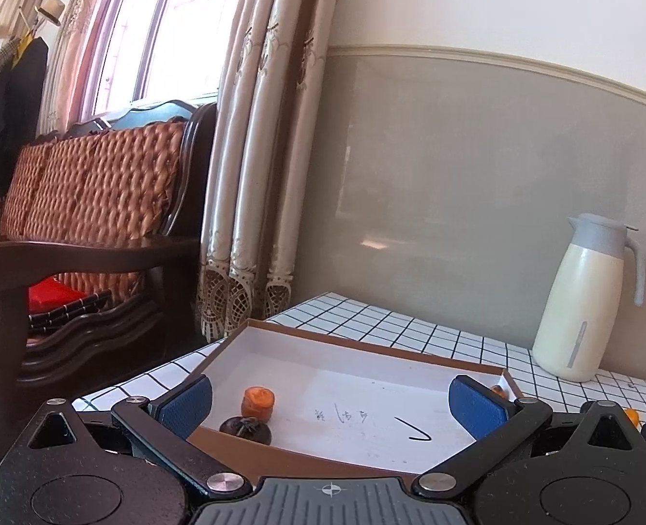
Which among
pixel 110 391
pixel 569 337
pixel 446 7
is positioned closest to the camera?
pixel 110 391

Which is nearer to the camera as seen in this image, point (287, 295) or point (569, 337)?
point (569, 337)

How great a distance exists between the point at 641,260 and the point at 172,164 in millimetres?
968

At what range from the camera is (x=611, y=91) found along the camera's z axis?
486 millimetres

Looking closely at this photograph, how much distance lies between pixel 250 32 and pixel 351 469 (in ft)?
2.590

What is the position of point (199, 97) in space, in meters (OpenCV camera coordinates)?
(-0.407, -0.551, 1.059)

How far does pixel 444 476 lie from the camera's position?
5.9 centimetres

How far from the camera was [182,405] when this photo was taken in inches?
4.22

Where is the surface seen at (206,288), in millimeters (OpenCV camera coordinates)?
(-251, 53, 751)

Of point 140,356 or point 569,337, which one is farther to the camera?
point 140,356

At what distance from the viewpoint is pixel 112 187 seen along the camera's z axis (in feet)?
2.860

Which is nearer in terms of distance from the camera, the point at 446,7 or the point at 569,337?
the point at 569,337

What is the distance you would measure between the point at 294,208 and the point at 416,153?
10.72 inches

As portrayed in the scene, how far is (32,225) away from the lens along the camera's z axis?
1117 mm

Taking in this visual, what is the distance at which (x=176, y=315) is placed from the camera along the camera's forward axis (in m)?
0.778

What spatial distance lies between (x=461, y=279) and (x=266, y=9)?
0.704 m

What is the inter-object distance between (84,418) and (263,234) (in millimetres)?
676

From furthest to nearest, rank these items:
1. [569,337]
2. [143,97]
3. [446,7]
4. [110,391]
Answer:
[143,97] → [446,7] → [569,337] → [110,391]

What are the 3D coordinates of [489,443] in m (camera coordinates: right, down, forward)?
(0.038, 0.041, 0.068)

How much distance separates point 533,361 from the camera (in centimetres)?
53.7

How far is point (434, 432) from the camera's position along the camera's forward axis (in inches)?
12.88

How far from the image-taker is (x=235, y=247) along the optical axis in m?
0.706

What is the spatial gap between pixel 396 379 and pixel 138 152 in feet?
2.765
